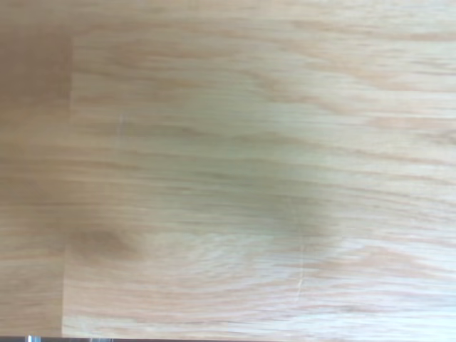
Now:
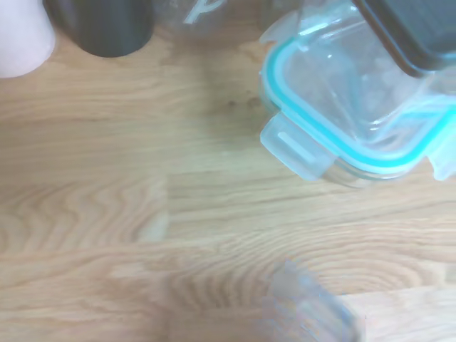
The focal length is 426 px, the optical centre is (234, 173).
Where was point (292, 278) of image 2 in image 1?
out of view
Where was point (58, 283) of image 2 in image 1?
out of view
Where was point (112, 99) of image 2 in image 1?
out of view
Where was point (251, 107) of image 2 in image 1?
out of view
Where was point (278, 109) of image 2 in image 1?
out of view
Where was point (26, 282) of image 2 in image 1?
out of view
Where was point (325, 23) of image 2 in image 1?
out of view
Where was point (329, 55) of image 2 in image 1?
out of view
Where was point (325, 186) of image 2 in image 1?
out of view
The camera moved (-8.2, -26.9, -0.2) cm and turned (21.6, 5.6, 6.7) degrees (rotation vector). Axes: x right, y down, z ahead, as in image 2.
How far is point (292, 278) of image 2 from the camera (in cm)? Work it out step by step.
Match in image 1: out of view, so can't triangulate
Depth ≈ 28.8 cm
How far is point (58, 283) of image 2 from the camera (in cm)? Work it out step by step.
Match in image 1: out of view, so can't triangulate
Depth ≈ 27.4 cm
